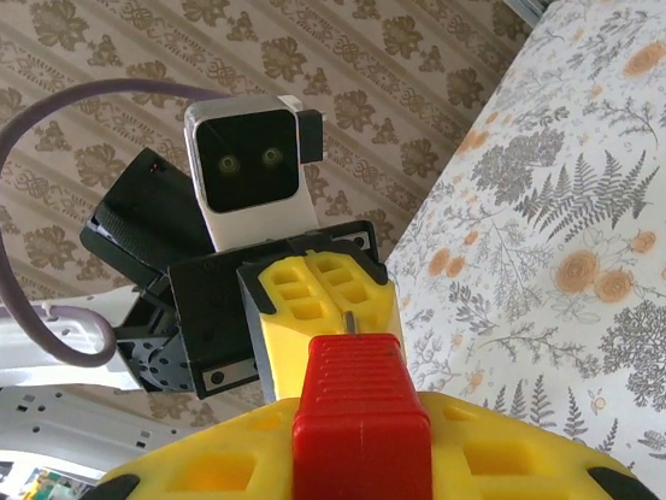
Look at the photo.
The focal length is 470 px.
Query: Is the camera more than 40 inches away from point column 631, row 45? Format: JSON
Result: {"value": false}
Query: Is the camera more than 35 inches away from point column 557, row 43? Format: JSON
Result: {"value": false}
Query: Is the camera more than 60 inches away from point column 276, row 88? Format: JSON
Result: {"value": false}
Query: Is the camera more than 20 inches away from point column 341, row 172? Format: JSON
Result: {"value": true}
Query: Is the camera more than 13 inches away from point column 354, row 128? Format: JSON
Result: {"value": true}
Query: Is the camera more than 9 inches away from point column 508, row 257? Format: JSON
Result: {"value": true}
